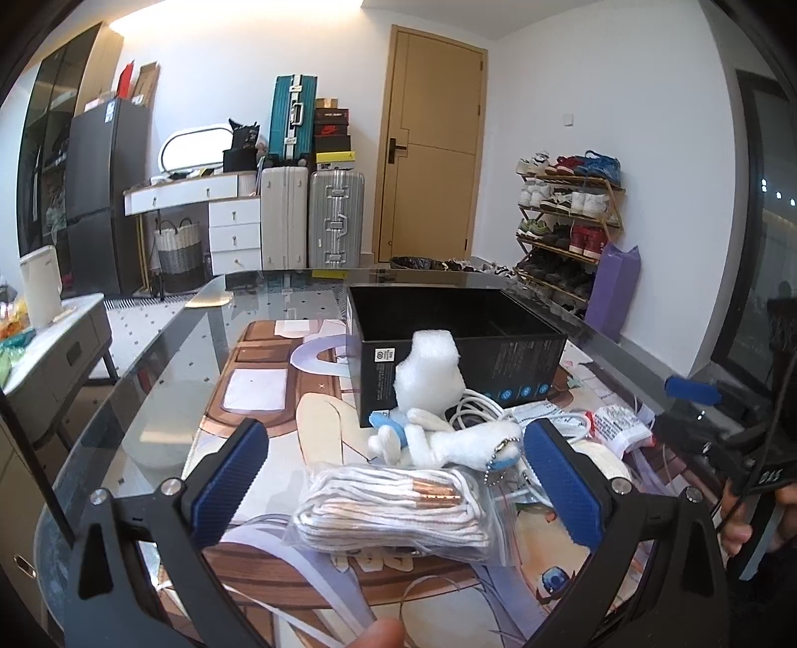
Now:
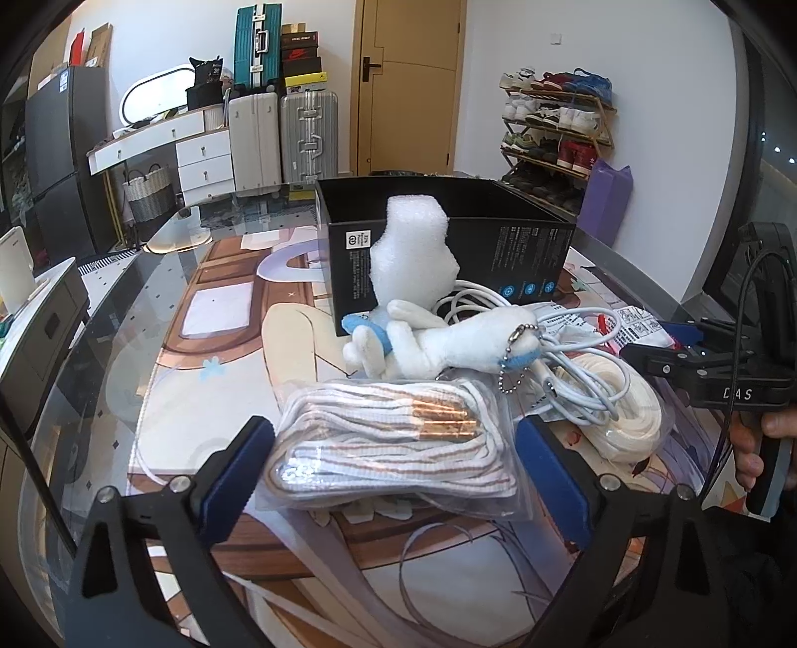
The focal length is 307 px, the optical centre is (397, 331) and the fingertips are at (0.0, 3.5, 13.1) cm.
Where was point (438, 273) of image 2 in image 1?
[448, 390]
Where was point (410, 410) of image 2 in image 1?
[411, 487]
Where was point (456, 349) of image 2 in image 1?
[456, 451]
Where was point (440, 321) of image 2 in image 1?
[446, 425]
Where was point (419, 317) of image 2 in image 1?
[431, 422]
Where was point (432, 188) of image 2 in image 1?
[449, 301]
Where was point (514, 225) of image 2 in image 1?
[513, 341]
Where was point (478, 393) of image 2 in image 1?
[465, 480]
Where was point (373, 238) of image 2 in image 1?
[398, 355]
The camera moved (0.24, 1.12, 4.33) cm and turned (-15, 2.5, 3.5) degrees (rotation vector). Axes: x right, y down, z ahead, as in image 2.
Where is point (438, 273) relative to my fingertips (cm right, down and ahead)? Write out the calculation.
Match in image 1: (448, 390)
Lens distortion: small
Corrected for the turn = (448, 390) rotated by (15, -2.5, -3.5) degrees = (435, 306)
Shift in y = 306 - 273 = 33 px
Pixels from centre = 306 - 331 = -25 px
Depth = (focal length * move down - pixels from centre * move ahead) / shift = (307 * 1.12 - (-25) * 4.33) / 33 = (343.84 - (-108.25)) / 33 = 452.09 / 33 = 13.7 cm
Right of the camera = (x - centre x) * depth / focal length = (438 - 397) * 13.7 / 307 = 1.8 cm
Down from the camera = (y - centre y) * depth / focal length = (273 - 331) * 13.7 / 307 = -2.6 cm
From the fingertips = (right, down, depth) - fingertips = (1.8, -2.6, 13.7) - (0.0, 3.5, 13.1) = (1.8, -6.1, 0.6) cm
If I closed now, would that point be between the fingertips? no
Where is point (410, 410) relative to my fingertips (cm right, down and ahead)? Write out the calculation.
Match in image 1: (411, 487)
Lens distortion: too large to triangulate
Depth ≈ 10.7 cm
Right of the camera = (x - centre x) * depth / focal length = (410 - 397) * 10.7 / 307 = 0.5 cm
Down from the camera = (y - centre y) * depth / focal length = (410 - 331) * 10.7 / 307 = 2.8 cm
From the fingertips = (right, down, depth) - fingertips = (0.5, 2.8, 10.7) - (0.0, 3.5, 13.1) = (0.5, -0.7, -2.4) cm
If I closed now, would that point be between the fingertips? maybe
